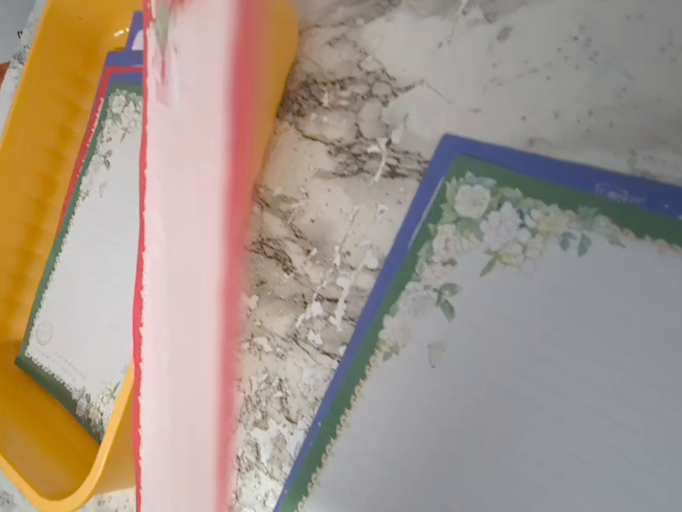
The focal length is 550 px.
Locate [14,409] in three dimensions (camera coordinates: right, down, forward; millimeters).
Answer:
(-251, 113, 375)

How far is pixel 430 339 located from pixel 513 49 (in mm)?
140

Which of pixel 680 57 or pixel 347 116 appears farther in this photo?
pixel 347 116

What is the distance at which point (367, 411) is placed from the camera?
291 millimetres

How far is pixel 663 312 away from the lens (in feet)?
0.836

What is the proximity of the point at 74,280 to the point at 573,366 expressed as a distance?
0.342m

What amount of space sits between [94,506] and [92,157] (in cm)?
26.4

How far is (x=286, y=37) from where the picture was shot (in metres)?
0.356

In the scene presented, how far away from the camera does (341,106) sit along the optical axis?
0.345 meters

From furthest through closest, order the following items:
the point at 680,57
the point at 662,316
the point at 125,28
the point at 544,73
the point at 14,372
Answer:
the point at 125,28 > the point at 14,372 > the point at 544,73 > the point at 680,57 > the point at 662,316

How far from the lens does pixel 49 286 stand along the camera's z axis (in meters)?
0.422

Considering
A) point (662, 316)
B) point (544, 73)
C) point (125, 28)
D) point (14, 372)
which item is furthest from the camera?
point (125, 28)

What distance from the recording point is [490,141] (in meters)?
0.300

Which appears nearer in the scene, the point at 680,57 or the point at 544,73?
the point at 680,57

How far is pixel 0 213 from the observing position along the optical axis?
40.7cm

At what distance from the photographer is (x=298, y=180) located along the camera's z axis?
346 mm

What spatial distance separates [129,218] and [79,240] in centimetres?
5.8

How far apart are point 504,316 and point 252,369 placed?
13.9 cm

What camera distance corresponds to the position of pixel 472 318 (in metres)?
0.283

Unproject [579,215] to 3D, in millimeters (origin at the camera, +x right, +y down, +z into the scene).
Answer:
(96, -16, 275)

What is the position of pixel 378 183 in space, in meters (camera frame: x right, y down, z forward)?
(0.017, -0.037, 0.323)

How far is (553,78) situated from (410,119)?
65 mm

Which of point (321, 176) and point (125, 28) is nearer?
point (321, 176)
